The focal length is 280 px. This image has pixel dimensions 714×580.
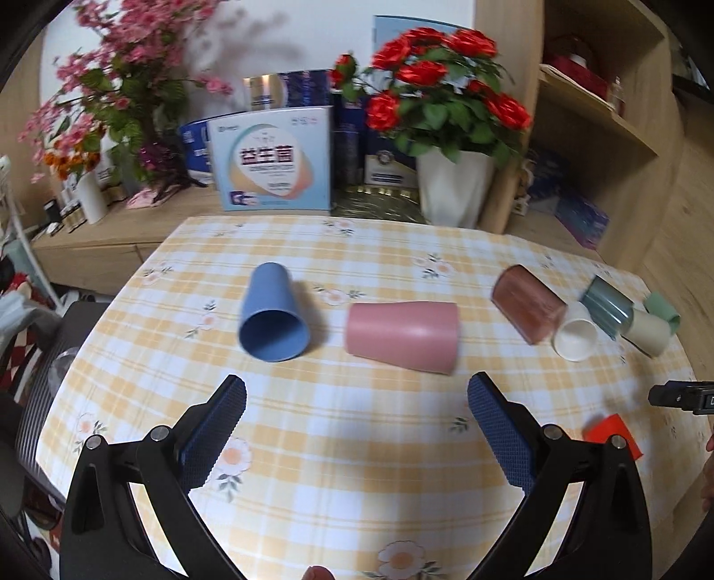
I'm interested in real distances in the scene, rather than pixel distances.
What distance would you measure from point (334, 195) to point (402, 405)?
21.57 inches

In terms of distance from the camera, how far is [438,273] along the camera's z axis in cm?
40.1

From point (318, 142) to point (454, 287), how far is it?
0.385 m

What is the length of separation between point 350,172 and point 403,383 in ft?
1.918

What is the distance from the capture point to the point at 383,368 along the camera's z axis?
0.914 ft

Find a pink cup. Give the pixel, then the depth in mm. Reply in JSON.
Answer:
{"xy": [404, 336], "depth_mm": 243}

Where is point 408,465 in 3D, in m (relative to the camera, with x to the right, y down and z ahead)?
(0.046, 0.147, 0.203)

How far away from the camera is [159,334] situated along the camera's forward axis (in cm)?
29.2

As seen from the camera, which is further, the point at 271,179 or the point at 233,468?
the point at 271,179

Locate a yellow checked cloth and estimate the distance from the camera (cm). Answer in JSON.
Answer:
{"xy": [357, 469], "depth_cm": 20.1}

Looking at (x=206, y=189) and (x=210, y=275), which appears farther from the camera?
(x=206, y=189)

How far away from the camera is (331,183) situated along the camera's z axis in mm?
567

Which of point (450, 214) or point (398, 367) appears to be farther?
point (450, 214)

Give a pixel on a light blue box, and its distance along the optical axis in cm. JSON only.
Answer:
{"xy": [275, 161], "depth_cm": 52.0}

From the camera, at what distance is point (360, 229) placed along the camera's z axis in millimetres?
486

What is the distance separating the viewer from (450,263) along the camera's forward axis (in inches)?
16.59

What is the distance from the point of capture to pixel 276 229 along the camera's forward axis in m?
0.482

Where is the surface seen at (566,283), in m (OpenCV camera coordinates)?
(0.398, -0.024, 0.405)

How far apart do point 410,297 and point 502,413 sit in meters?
0.284

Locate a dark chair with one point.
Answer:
(40, 388)

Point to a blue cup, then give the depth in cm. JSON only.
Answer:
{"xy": [273, 319], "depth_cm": 30.7}

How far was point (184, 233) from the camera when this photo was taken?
0.479m
